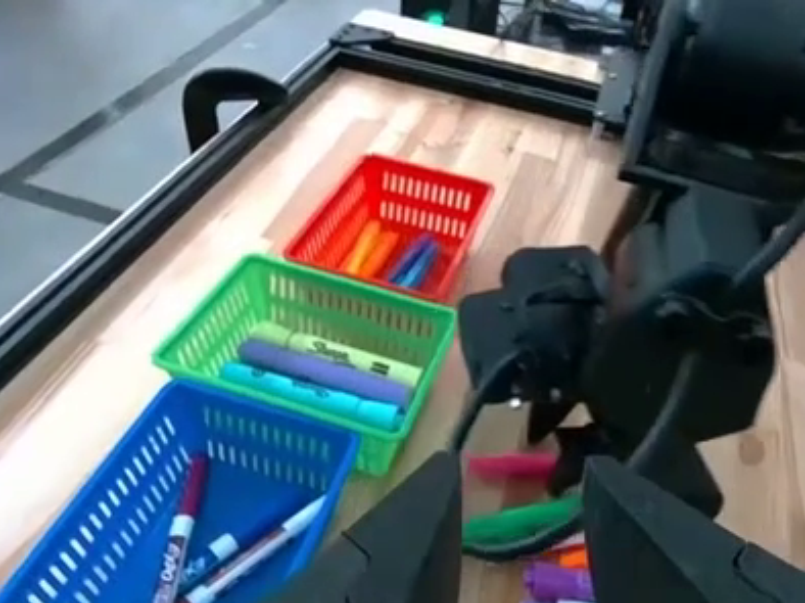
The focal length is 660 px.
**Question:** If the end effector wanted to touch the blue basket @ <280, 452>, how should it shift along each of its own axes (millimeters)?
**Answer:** 119 millimeters to the left, 113 millimeters down and 237 millimeters forward

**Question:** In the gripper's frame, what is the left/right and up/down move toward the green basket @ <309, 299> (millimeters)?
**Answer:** 122 millimeters to the left and 50 millimeters down

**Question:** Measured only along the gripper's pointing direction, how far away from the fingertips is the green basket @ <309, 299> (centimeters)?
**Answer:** 34 centimeters

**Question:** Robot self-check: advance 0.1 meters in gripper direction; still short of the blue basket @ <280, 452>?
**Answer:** yep

